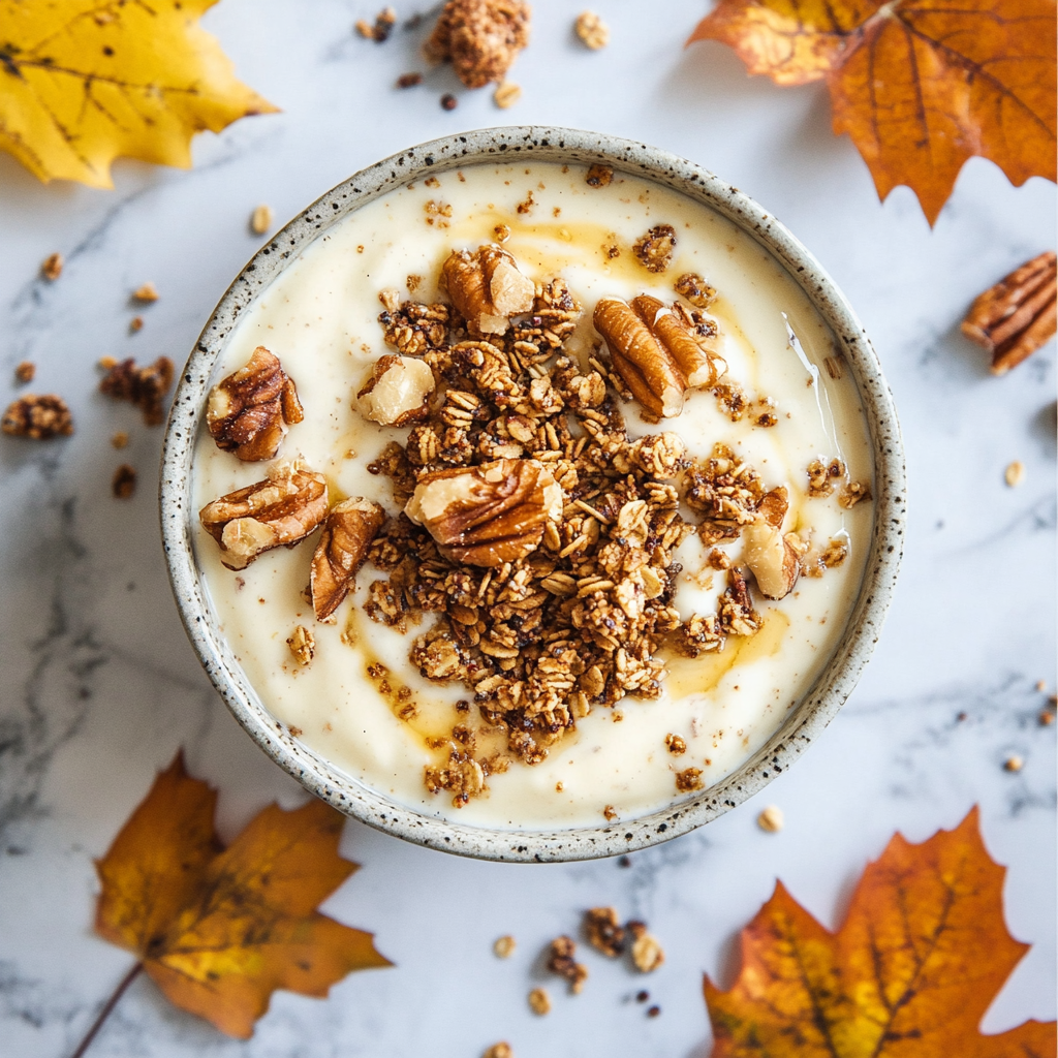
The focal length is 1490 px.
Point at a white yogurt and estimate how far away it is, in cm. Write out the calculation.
Pixel: (341, 448)
Edge pixels: (531, 825), (547, 168)
Size in pixels = sqrt((547 - 531)^2 + (825 - 168)^2) = 657 px
Actual size ≈ 12.3 cm
Distance = focal length * actual size / size in pixels = 1490 * 12.3 / 657 = 27.9 cm
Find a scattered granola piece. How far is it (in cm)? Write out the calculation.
Pixel: (139, 385)
Edge pixels: (99, 363), (164, 397)
Size in pixels = sqrt((164 - 99)^2 + (397 - 363)^2) = 73 px
Actual size ≈ 1.5 cm
Distance = focal length * actual size / size in pixels = 1490 * 1.5 / 73 = 30.6 cm
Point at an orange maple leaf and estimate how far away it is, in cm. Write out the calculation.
Pixel: (228, 901)
Edge pixels: (111, 846), (387, 965)
Size in pixels = sqrt((387 - 111)^2 + (965 - 846)^2) = 301 px
Actual size ≈ 6.5 cm
Distance = focal length * actual size / size in pixels = 1490 * 6.5 / 301 = 32.2 cm
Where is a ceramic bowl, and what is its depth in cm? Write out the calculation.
Pixel: (584, 835)
Edge pixels: (166, 443), (896, 555)
Size in pixels = sqrt((896 - 166)^2 + (555 - 443)^2) = 739 px
Actual size ≈ 13.7 cm
Distance = focal length * actual size / size in pixels = 1490 * 13.7 / 739 = 27.6 cm
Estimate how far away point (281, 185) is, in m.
0.316
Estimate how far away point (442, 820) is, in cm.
28.2
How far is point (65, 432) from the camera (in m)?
0.317
